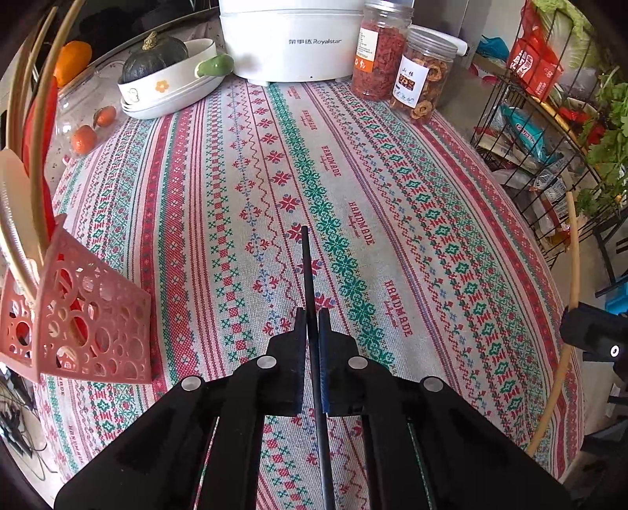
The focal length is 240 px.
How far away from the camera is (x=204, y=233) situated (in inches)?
6.80

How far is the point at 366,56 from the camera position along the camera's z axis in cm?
21.2

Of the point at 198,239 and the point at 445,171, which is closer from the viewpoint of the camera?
the point at 198,239

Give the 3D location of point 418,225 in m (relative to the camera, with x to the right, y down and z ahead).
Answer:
(0.086, -0.025, 0.184)

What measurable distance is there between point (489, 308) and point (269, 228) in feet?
0.611

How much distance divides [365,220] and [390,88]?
20.7 centimetres

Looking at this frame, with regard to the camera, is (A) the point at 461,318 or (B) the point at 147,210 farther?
(B) the point at 147,210

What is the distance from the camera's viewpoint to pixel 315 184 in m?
0.198

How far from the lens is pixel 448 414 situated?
51 mm

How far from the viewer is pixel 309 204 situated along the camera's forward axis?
18.9 centimetres

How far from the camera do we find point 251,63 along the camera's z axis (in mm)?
237

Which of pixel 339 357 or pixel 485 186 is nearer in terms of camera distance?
pixel 339 357

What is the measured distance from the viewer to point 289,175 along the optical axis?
0.659 feet

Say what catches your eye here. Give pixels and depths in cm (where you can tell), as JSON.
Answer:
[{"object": "pink perforated utensil holder", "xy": [90, 318]}, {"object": "white Royalstar pot", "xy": [290, 39]}, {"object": "squash", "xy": [154, 59]}, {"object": "patterned tablecloth", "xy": [392, 188], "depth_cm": 20.0}, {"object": "black chopstick", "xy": [308, 267]}]

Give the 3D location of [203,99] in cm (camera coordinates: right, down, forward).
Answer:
(-15.5, -22.0, 26.1)

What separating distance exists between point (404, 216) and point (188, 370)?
0.198m

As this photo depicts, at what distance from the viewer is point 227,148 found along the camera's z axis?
215 mm

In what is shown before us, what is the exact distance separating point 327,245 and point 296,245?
0.022m
